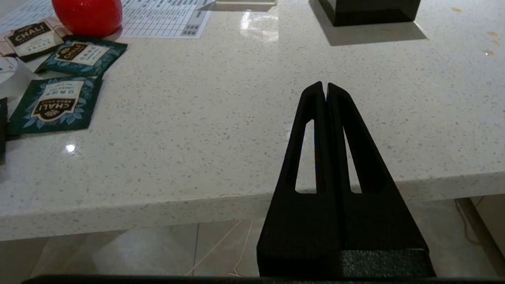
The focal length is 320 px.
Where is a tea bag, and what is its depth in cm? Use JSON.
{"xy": [55, 107], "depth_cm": 33.0}
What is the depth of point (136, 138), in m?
0.308
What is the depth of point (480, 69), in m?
0.410
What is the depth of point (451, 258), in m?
1.083
